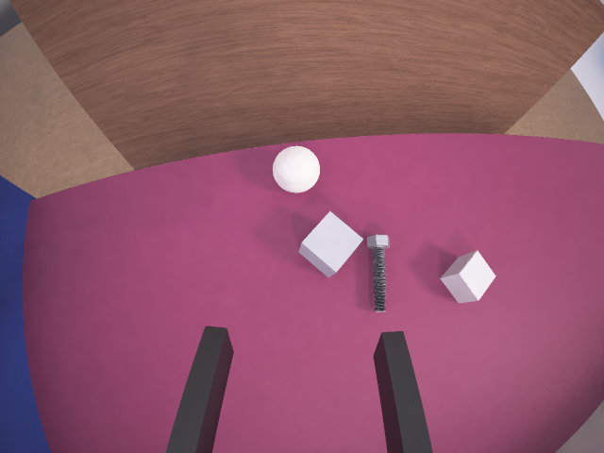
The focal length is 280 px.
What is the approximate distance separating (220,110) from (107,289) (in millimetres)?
559

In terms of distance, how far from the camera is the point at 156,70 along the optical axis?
495 mm

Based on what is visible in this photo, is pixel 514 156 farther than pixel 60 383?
Yes

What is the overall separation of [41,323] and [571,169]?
1085 millimetres

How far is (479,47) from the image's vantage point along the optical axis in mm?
546

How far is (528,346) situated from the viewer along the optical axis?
1.006ft

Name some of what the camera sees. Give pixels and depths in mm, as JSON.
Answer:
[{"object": "ball", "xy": [296, 169], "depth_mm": 302}, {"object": "block", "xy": [329, 244], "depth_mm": 285}, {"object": "bolt", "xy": [378, 270], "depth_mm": 312}]

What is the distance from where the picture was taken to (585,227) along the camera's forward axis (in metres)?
0.387

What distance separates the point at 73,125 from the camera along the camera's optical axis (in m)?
1.281

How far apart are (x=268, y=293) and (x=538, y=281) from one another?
436mm

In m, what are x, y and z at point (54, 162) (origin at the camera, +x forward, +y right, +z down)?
(1.197, -1.527, -0.393)

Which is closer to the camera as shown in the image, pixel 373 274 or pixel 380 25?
pixel 373 274

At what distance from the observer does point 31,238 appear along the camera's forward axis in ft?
0.976

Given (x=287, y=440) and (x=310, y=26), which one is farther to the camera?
(x=310, y=26)

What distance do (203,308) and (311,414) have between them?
0.179 metres

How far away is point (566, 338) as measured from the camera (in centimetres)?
31.2

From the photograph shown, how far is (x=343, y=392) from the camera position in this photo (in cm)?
28.1

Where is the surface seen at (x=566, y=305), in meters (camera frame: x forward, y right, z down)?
(0.331, 0.489, 0.146)
